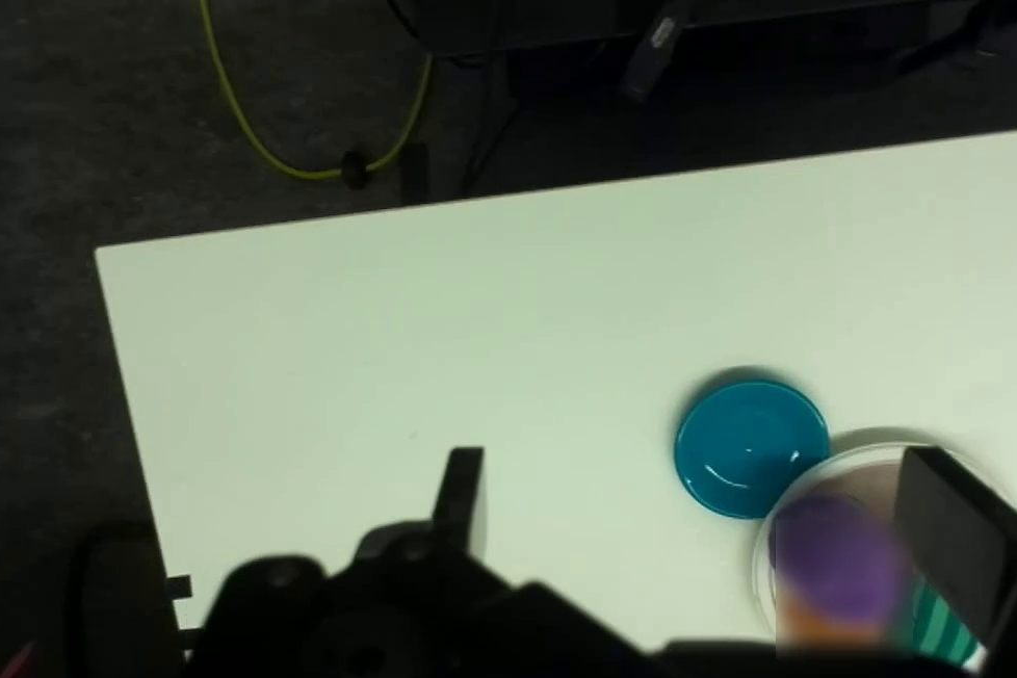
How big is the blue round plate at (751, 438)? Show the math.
Real size ≈ 9.7 cm
Edges: (693, 495), (800, 393)
Size in pixels = √((800 - 693)² + (495 - 393)²) = 148 px
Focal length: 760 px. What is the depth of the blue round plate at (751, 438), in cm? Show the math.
Depth = focal length · real size / size in pixels = 760 · 9.7 / 148 = 49.8 cm
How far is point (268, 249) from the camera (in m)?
0.514
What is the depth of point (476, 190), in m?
1.331
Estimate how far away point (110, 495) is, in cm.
153.8
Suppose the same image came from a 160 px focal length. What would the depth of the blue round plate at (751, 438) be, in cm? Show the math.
Depth = focal length · real size / size in pixels = 160 · 9.7 / 148 = 10.5 cm
